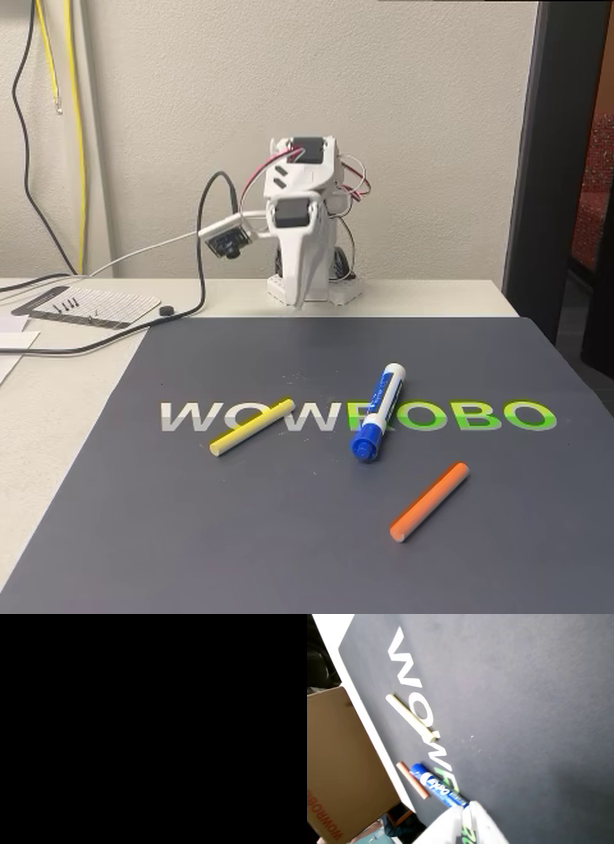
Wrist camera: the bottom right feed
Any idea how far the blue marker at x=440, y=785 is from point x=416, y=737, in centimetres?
6.8

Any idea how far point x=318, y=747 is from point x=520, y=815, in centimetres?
49.3

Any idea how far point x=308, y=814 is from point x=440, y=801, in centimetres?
39.5

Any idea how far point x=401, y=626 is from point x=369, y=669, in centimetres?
10.8

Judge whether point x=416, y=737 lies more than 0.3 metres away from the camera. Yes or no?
no

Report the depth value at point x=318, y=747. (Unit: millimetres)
418

